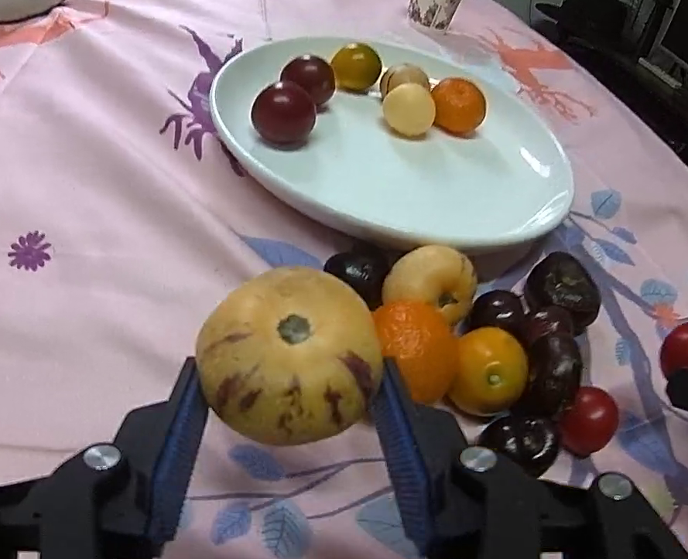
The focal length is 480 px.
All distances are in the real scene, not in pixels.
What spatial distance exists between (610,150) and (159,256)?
413 millimetres

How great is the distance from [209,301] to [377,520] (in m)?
0.123

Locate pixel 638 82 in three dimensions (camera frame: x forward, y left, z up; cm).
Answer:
(94.6, -75.2, 46.6)

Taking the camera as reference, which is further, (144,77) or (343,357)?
(144,77)

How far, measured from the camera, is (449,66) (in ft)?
1.274

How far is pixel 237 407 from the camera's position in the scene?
0.099m

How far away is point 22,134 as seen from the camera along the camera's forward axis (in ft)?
0.866

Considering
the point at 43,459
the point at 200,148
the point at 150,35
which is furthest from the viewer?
the point at 150,35

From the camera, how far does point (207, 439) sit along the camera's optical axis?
0.170 metres

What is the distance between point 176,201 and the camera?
24.5 cm

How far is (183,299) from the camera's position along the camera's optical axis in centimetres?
21.2

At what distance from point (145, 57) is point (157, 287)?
0.866 feet

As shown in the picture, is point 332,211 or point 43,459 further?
point 332,211

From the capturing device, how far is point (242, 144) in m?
0.276

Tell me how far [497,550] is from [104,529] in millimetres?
58

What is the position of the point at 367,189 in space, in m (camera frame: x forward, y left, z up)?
(0.285, -0.014, 0.055)

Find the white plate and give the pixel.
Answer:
[444, 197]

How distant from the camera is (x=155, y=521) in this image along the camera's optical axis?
65 mm
